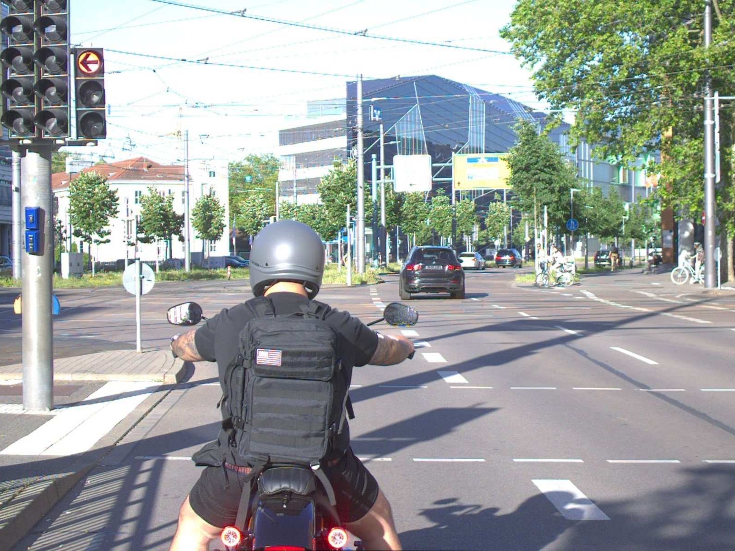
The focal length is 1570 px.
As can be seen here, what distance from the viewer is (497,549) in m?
8.07

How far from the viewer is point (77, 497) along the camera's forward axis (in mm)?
9540

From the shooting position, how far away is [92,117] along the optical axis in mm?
13843

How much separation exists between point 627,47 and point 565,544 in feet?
185

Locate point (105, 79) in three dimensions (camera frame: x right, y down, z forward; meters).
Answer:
(-2.29, -1.71, 13.74)

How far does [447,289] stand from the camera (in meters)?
47.2

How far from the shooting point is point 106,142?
1382 cm

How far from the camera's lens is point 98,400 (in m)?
15.3

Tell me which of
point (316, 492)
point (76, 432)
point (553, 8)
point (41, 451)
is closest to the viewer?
point (316, 492)

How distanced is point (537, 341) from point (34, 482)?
15967mm

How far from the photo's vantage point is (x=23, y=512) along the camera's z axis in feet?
27.1

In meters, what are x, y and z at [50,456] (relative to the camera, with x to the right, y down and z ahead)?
(-2.25, 1.28, 11.16)

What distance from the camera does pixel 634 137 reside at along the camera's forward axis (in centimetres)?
6938

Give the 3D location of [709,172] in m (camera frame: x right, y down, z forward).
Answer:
(14.27, -4.27, 65.88)

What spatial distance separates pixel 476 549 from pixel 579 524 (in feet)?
3.23

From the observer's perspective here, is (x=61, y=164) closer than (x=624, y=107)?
Yes

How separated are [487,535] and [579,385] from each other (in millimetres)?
9379

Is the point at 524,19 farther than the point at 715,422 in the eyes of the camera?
Yes

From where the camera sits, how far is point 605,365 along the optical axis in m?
20.3

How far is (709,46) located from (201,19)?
141 feet

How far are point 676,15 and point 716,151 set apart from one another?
7.66 metres

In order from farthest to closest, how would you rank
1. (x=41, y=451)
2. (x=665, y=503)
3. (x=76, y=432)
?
(x=76, y=432) → (x=41, y=451) → (x=665, y=503)

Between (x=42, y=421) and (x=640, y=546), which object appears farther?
(x=42, y=421)
